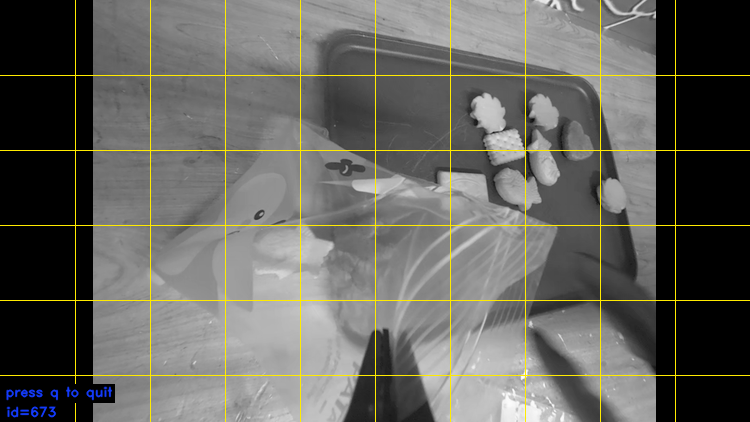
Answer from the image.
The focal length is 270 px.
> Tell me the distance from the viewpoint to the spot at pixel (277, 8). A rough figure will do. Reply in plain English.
243 millimeters or so.
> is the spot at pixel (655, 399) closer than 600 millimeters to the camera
Yep.
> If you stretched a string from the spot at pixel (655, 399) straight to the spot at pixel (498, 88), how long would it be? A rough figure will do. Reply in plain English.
Straight line: 400 millimeters.
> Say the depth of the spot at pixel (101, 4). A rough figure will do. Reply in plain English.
204 millimeters or so.
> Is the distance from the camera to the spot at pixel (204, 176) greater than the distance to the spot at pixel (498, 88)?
Nope.
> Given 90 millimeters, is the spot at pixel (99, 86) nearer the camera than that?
Nope.
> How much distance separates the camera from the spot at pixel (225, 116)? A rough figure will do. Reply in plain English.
Depth: 218 millimeters.
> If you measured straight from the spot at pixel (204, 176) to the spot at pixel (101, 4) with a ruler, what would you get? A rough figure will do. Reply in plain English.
~141 millimeters
